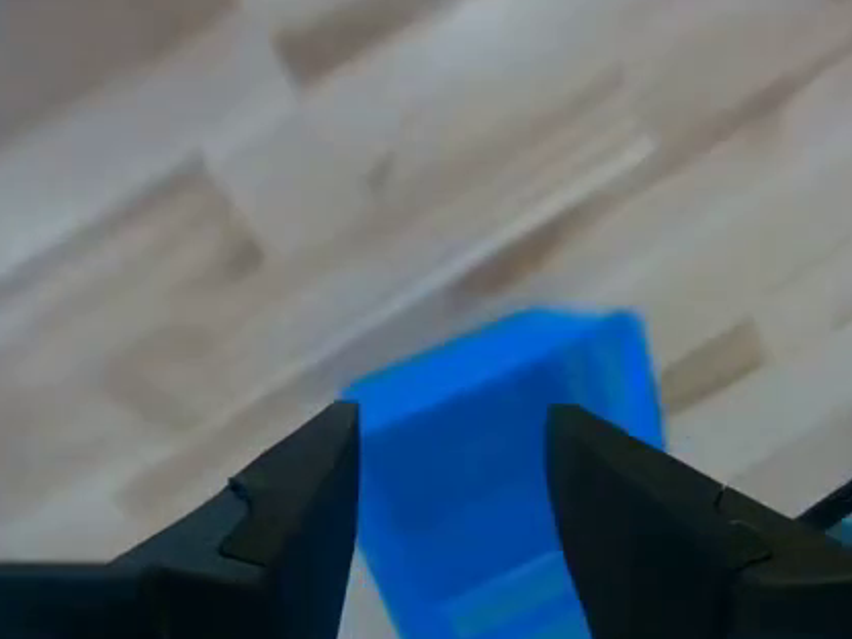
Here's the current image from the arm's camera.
**What is the distance that the fingertips are from the blue basket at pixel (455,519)?
[A] 198 millimetres
[B] 115 millimetres
[C] 67 millimetres
[D] 340 millimetres**
A

